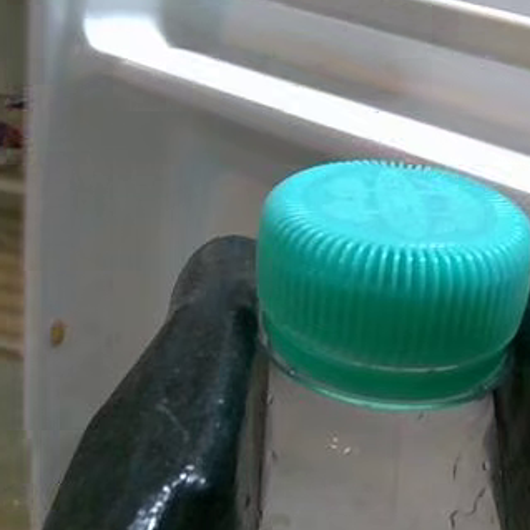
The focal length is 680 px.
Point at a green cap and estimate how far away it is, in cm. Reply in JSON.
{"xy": [394, 268], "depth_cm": 6.2}
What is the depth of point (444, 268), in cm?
6.3
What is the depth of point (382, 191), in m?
0.077
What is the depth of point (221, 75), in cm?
26.6
